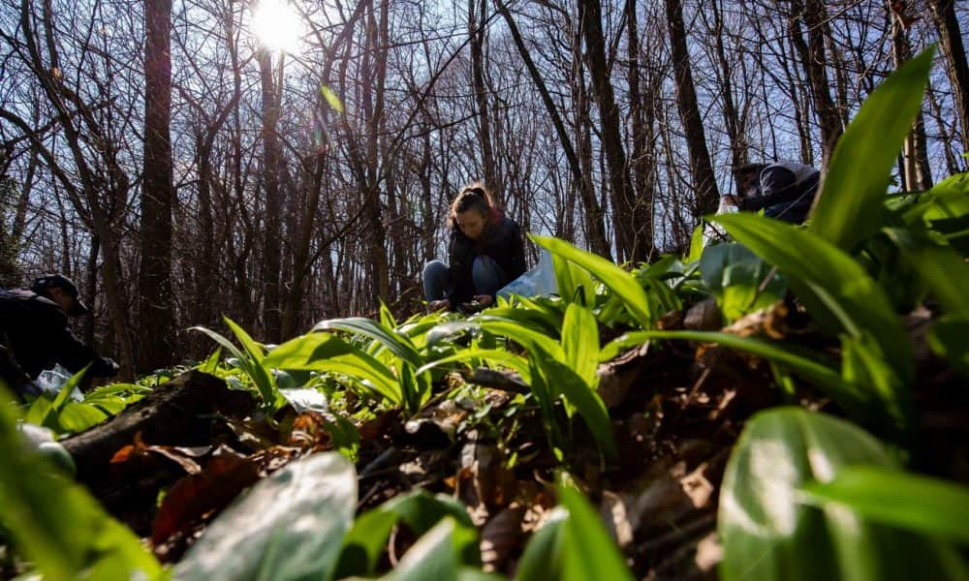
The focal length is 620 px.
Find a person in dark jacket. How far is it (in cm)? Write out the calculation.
Location: (475, 255)
Edges: (454, 309), (490, 194)
Size in pixels = √((490 - 454)² + (309 - 194)²) = 121 px
Actual size ≈ 85.7 cm
Distance from the camera = focal length · actual size / size in pixels = 620 · 85.7 / 121 = 439.1 cm
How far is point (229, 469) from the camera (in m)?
1.09
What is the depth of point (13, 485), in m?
0.66
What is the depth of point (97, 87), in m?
5.26
